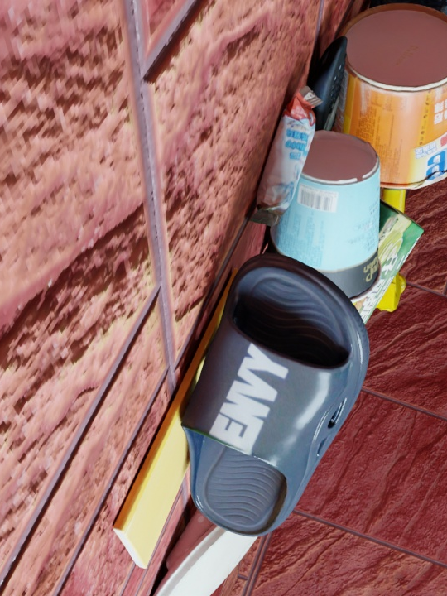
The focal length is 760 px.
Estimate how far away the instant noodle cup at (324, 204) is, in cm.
64.8
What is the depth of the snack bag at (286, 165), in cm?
56.4
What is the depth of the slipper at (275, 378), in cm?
54.0
